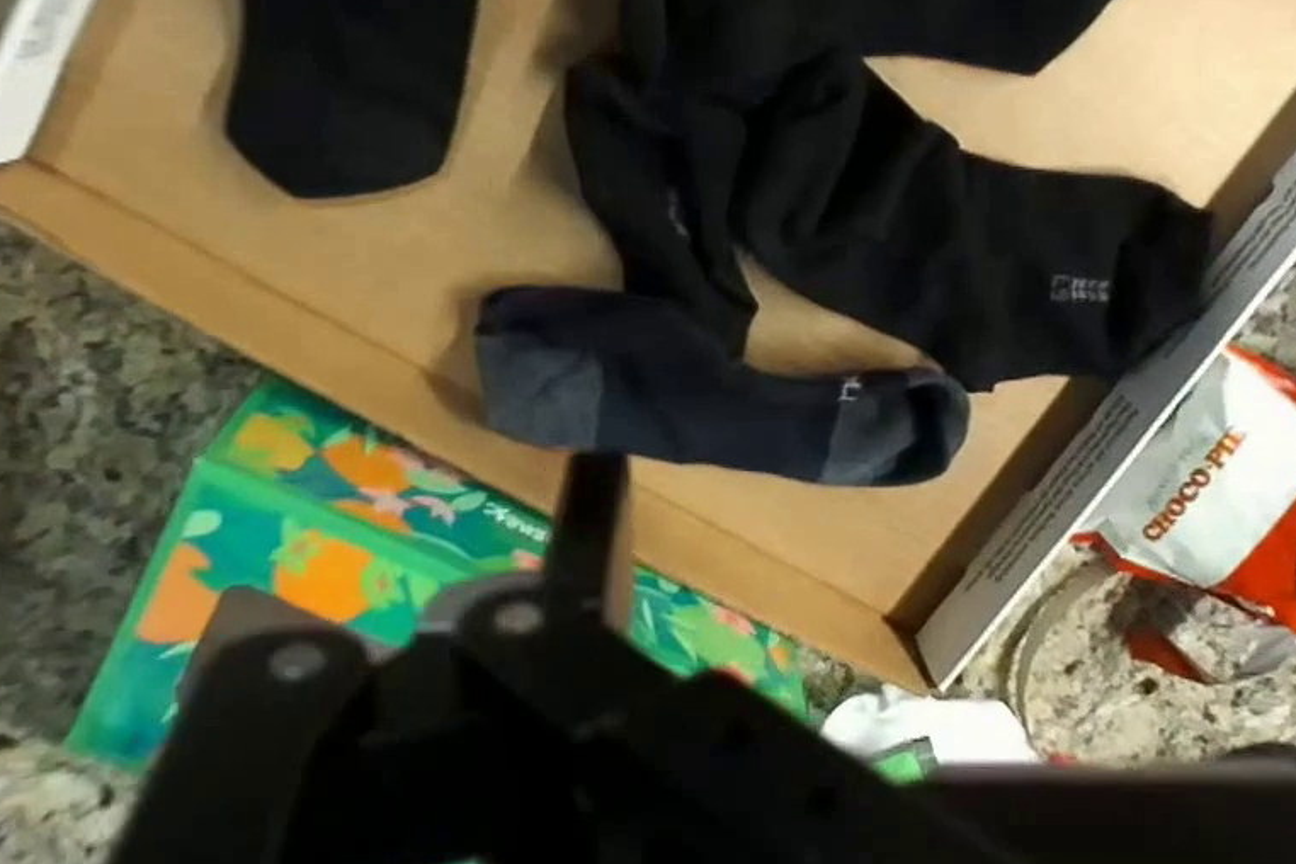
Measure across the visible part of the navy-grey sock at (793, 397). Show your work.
True size ≈ 18.7 cm
Opposite edges: (477, 356), (967, 420)
Size in pixels = √((967 − 477)² + (420 − 356)²) = 494 px
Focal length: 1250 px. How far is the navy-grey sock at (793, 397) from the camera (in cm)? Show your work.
Distance = focal length × true size / size in pixels = 1250 × 18.7 / 494 = 47.3 cm
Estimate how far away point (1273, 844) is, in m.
0.09
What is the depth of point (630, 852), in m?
0.10
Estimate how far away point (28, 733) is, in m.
0.42
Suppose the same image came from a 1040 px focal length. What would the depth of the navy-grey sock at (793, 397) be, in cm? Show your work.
Distance = focal length × true size / size in pixels = 1040 × 18.7 / 494 = 39.4 cm
